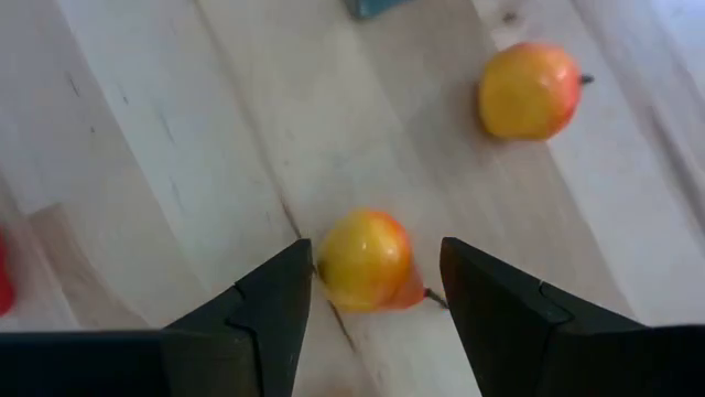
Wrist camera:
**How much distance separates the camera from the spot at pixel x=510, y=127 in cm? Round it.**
~11 cm

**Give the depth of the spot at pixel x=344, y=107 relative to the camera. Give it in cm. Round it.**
~13 cm

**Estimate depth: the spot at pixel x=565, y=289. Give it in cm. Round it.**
~13 cm

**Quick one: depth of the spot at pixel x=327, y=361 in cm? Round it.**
~13 cm

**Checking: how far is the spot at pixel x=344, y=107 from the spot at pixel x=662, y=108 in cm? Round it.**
~11 cm

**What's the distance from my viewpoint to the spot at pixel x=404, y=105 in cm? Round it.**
~13 cm

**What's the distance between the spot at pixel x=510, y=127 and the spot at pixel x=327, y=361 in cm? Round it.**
~10 cm

